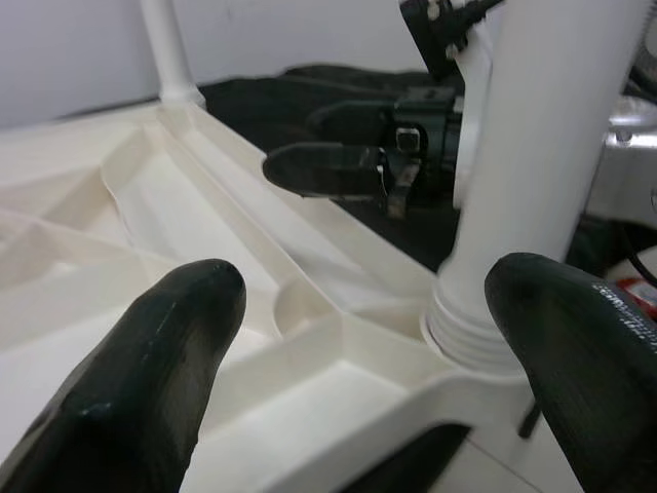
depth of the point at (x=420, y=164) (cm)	20.8
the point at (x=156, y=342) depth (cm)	6.3
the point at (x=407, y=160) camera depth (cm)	21.0
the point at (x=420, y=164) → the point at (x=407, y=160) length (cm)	0.7
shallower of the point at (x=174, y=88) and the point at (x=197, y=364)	point at (x=197, y=364)
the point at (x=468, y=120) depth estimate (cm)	18.4
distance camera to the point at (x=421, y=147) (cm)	20.7
